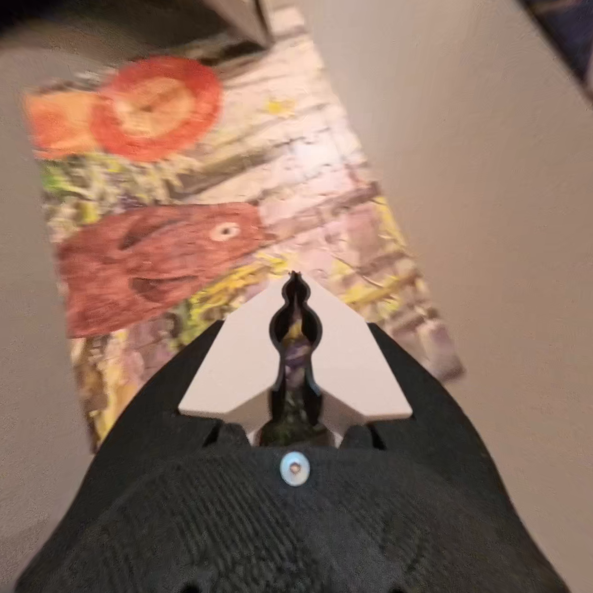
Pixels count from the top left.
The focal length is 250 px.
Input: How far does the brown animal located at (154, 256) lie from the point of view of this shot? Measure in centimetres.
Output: 16.3 centimetres
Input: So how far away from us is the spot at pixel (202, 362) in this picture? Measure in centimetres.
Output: 7.8 centimetres
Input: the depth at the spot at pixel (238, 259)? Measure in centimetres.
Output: 16.1 centimetres
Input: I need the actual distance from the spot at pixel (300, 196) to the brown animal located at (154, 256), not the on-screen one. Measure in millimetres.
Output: 105 millimetres
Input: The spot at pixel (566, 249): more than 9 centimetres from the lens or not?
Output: Yes
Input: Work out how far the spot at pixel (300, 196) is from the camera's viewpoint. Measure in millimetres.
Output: 168 millimetres
